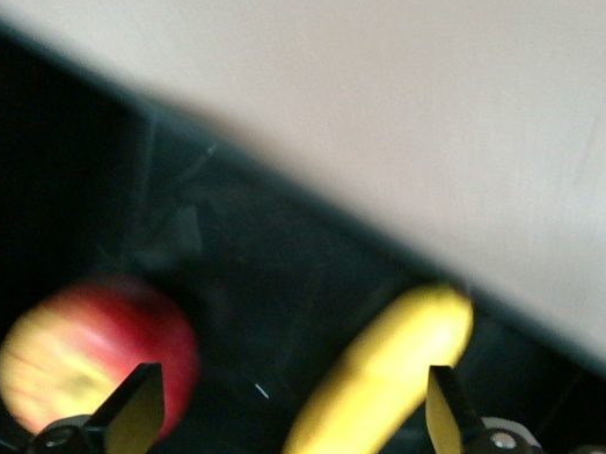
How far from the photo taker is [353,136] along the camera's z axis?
0.23 m

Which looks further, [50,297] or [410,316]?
[50,297]

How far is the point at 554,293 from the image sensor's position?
0.23m

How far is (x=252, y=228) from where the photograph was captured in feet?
0.78

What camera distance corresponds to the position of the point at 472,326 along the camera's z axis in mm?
240

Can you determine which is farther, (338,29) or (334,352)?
(334,352)

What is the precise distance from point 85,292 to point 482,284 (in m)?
0.20

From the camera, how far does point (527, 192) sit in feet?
0.74

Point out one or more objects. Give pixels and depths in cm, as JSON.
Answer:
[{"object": "curved yellow banana", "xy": [379, 383], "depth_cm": 19.6}, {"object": "shallow rectangular black plastic box", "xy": [238, 239], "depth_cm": 24.1}]

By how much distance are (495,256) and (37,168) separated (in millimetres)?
247

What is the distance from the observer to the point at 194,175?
9.32 inches

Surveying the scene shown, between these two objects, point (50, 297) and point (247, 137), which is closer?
point (247, 137)

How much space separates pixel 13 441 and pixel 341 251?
0.22 metres

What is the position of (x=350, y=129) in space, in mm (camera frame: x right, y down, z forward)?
(24, -50, 228)

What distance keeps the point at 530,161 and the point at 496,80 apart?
45 millimetres

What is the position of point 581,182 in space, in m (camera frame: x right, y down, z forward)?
(0.143, -0.023, 0.223)

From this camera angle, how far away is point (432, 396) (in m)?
0.14

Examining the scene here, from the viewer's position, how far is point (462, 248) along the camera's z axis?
0.23m
